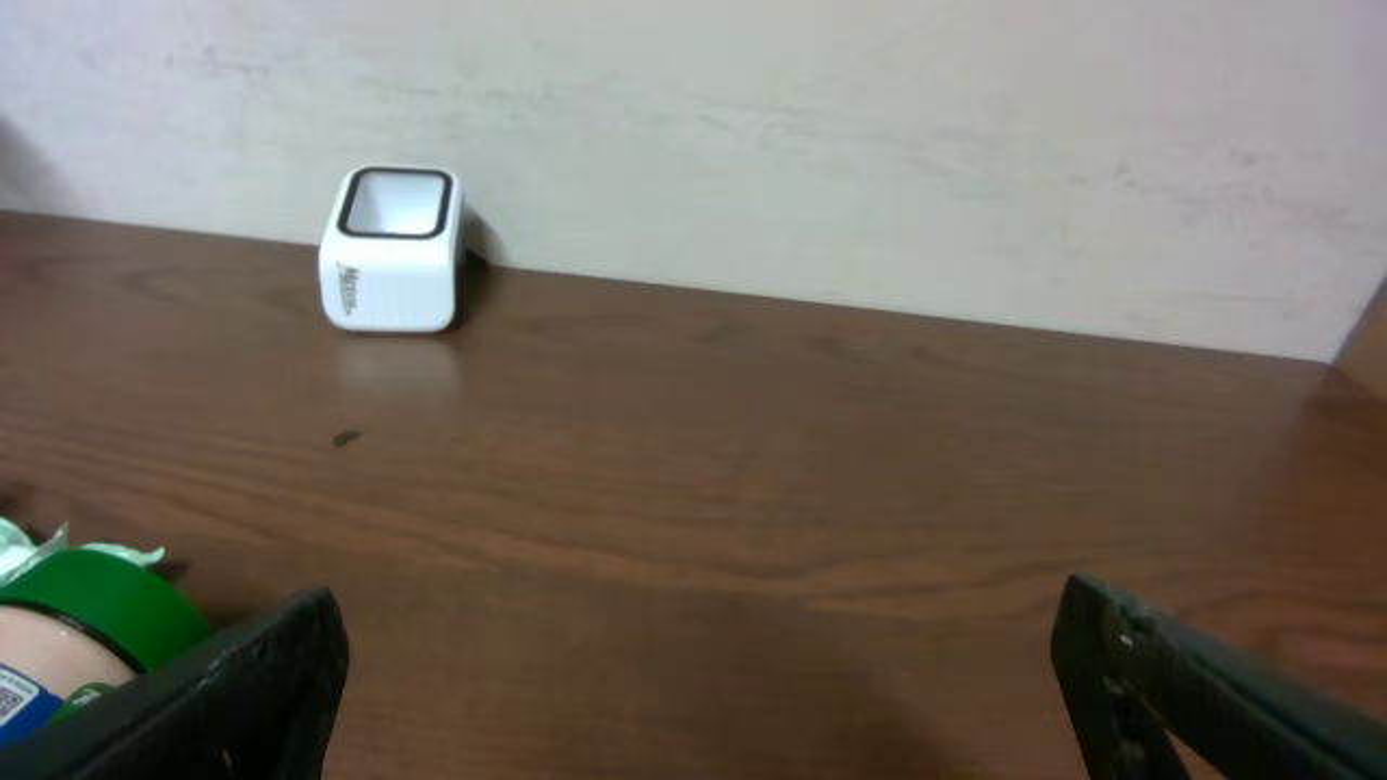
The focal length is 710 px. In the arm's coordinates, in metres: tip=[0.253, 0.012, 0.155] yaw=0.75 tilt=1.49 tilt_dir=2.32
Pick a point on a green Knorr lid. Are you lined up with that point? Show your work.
Green Knorr lid: pixel (83, 586)
Going straight down, the gripper lands: below the image
Error right in the image ~ -0.179 m
Error up in the image ~ 0.088 m
Image right, in the arm's axes = (cos(yaw), sin(yaw)) = (cos(0.75), sin(0.75)) = (0.732, 0.682)
Image up, in the arm's axes = (-sin(yaw), cos(yaw)) = (-0.682, 0.732)
Move = error right * image right + error up * image up = -0.179 * (0.732, 0.682) + 0.088 * (-0.682, 0.732) = (-0.191, -0.058) m
New position = tip + move = (0.253, 0.012) + (-0.191, -0.058) = (0.062, -0.046) m
Distance to move = sqrt((-0.191)**2 + (-0.058)**2) = 0.200 m
Lined up (within 0.02 m)? 0.200 >= 0.02, so no
